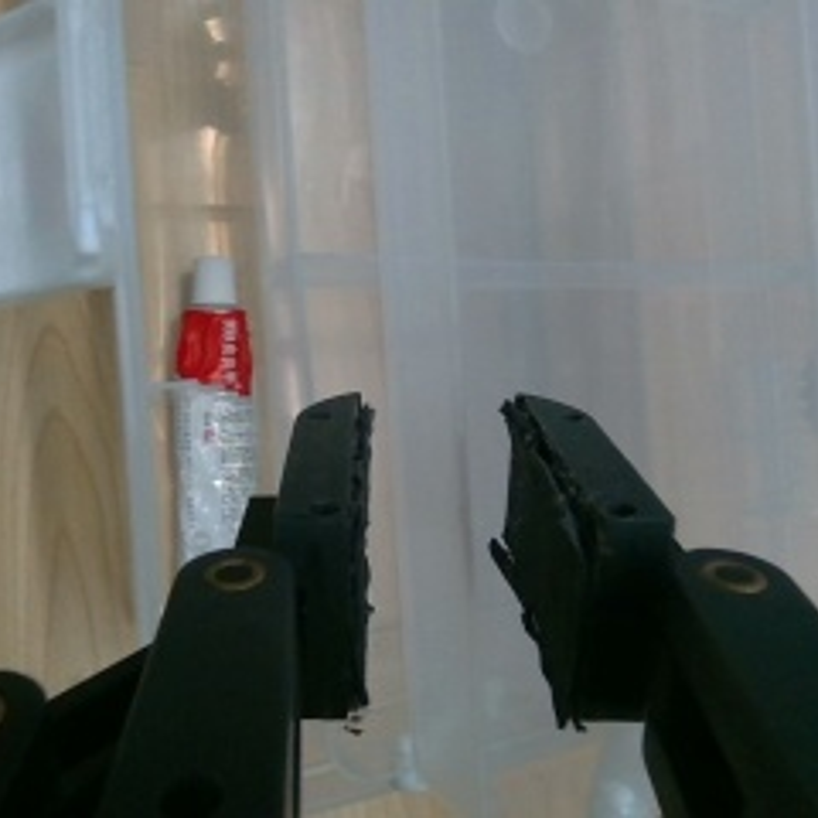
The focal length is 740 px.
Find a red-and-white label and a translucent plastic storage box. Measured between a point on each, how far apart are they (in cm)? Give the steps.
Red-and-white label: pixel (216, 362), depth: about 24.6 cm
Translucent plastic storage box: pixel (707, 216), depth: about 29.1 cm
Gap in the image plane: about 19.3 cm
Depth gap = 29.1 - 24.6 = 4.5 cm
Straight-line distance = sqrt(gap in the image plane^2 + depth gap^2) = sqrt(19.3^2 + 4.5^2) = 19.8 cm
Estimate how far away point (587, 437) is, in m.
0.09
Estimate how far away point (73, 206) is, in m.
0.16
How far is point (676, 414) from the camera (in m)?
0.29
